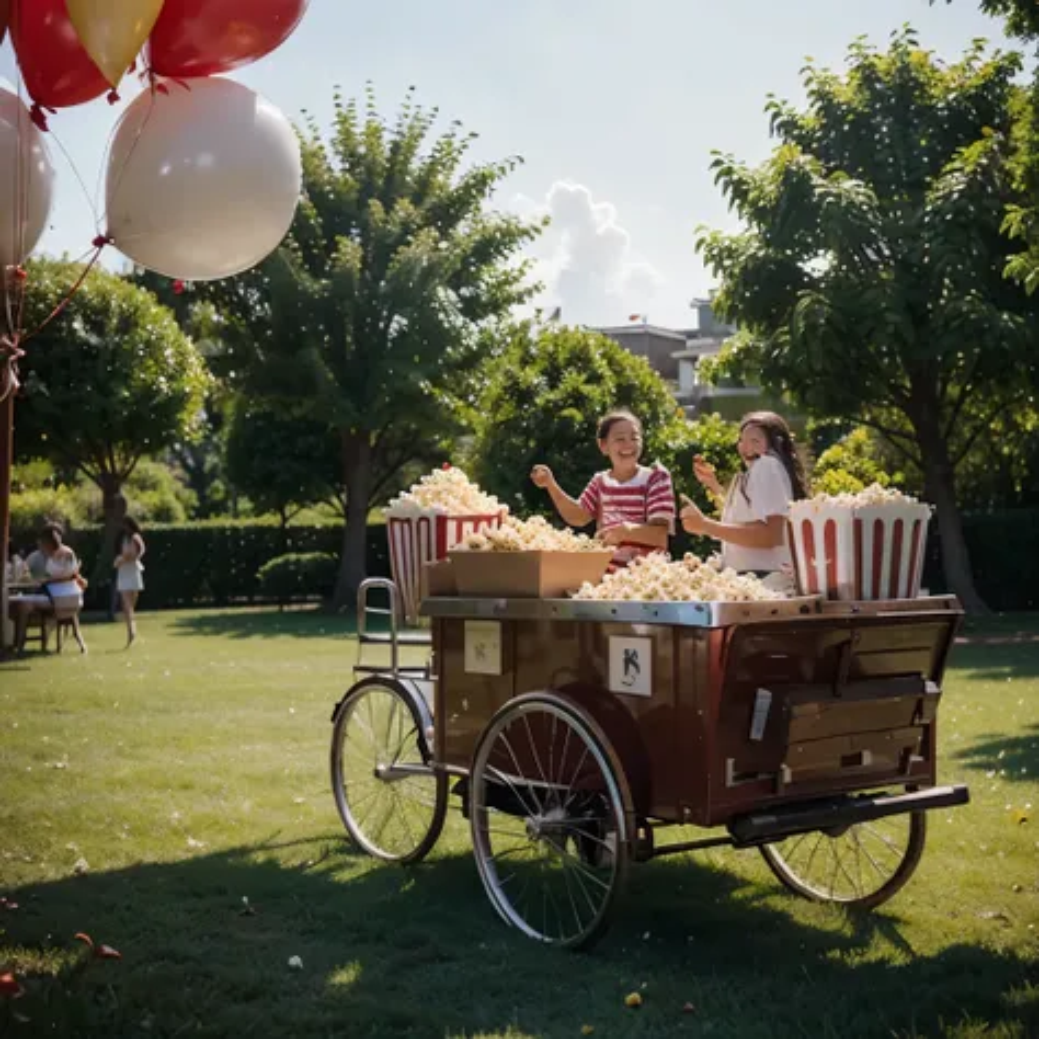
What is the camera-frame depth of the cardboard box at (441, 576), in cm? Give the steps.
Edge pixels: (444, 558), (444, 596)
True size across the view ~ 15.8 cm
Size in the image = 596 - 558 = 38 px
Focal length ~ 1390 px
Distance = focal length * true size / size in the image = 1390 * 15.8 / 38 = 577.9 cm
